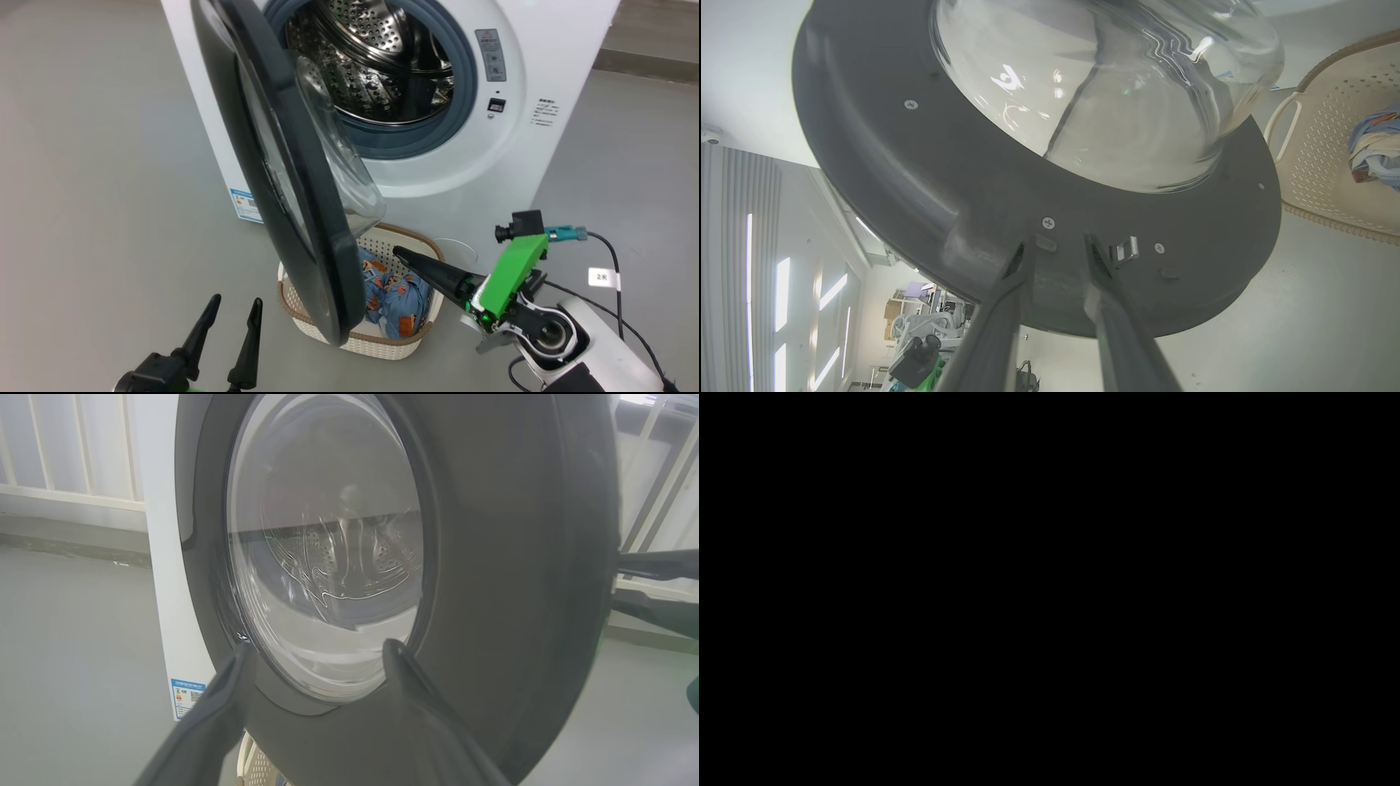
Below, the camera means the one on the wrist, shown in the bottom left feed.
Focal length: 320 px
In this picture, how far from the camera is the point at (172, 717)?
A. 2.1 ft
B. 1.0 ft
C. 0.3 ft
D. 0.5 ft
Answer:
A.
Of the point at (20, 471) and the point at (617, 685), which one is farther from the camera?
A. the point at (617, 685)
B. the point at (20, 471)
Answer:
B.
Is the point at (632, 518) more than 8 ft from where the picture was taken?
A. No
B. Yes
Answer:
A.
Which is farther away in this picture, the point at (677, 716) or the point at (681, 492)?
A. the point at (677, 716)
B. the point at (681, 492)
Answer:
B.
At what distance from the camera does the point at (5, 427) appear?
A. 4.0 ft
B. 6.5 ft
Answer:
A.
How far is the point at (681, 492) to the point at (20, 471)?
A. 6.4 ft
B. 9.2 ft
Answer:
B.
